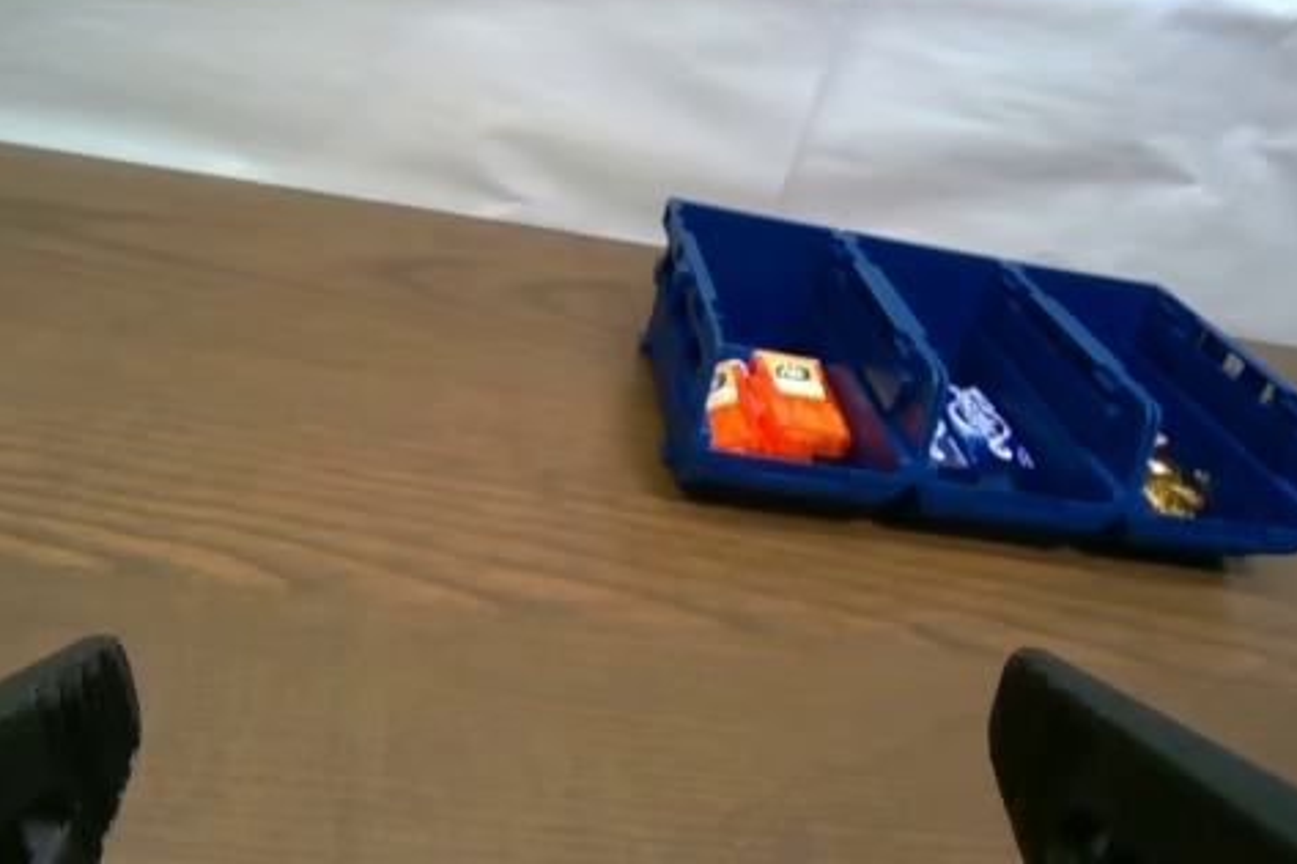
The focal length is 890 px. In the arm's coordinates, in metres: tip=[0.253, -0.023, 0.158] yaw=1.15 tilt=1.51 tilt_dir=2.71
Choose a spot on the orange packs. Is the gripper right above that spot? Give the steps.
Orange packs: at (777, 404)
Going straight down, the gripper lands: below the picture
Offset right in the picture ≈ 0.113 m
Offset up in the picture ≈ 0.282 m
Picture right, in the arm's axes = (cos(yaw), sin(yaw)) = (cos(1.15), sin(1.15)) = (0.408, 0.913)
Picture up, in the arm's axes = (-sin(yaw), cos(yaw)) = (-0.913, 0.408)
Move = offset right × picture right + offset up × picture up = 0.113 × (0.408, 0.913) + 0.282 × (-0.913, 0.408) = (-0.211, 0.218) m
Target = tip + move = (0.253, -0.023) + (-0.211, 0.218) = (0.042, 0.195) m
Length of the move = √((-0.211)² + 0.218²) = 0.303 m
Lined up (within 0.02 m)? 0.303 ≥ 0.02, so no
